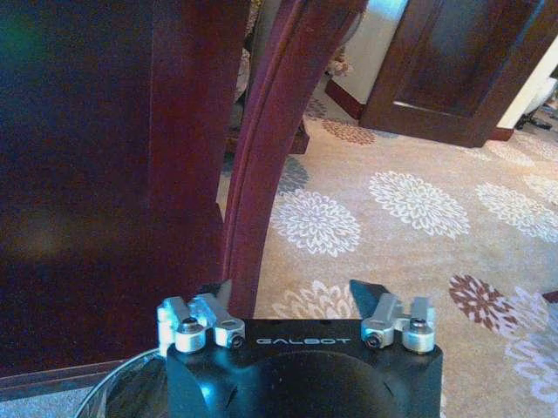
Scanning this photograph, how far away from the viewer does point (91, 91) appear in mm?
690

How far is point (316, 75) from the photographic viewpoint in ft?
1.280

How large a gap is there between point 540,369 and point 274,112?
3.262ft

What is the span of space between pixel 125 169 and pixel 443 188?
137.9cm

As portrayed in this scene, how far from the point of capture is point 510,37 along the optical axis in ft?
5.721

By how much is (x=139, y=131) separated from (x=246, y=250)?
1.334 feet

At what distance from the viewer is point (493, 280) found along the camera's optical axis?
113.5 centimetres

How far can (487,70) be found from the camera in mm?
1842

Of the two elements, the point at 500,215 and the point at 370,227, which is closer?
the point at 370,227

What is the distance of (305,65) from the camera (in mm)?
377

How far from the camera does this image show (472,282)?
1.103 meters

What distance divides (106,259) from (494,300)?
1.111 m

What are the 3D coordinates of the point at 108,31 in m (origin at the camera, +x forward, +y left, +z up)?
(0.641, 0.316, 0.340)

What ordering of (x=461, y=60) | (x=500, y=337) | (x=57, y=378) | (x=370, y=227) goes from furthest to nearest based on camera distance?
(x=461, y=60)
(x=370, y=227)
(x=500, y=337)
(x=57, y=378)

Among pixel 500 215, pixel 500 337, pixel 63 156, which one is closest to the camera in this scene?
pixel 63 156

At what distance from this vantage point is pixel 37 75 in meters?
0.649

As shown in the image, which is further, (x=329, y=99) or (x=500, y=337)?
(x=329, y=99)

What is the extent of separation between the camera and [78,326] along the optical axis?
2.024ft

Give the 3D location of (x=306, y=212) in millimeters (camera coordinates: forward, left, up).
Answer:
(1186, -106, -4)

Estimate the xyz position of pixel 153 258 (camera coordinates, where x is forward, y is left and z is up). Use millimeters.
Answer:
(775, 277, -108)

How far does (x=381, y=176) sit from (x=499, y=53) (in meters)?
1.013

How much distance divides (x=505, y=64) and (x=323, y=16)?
1990mm

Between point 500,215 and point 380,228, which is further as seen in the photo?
point 500,215
